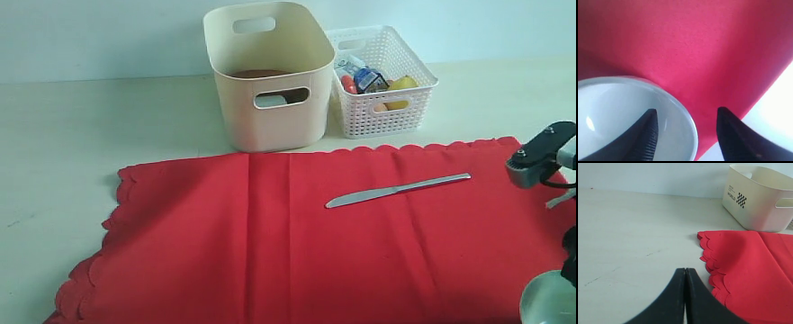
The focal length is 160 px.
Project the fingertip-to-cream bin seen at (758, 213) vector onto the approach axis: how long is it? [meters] ~0.353 meters
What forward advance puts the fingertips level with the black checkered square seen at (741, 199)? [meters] ~0.412 meters
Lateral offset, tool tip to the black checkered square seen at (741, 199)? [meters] 0.171 meters to the right
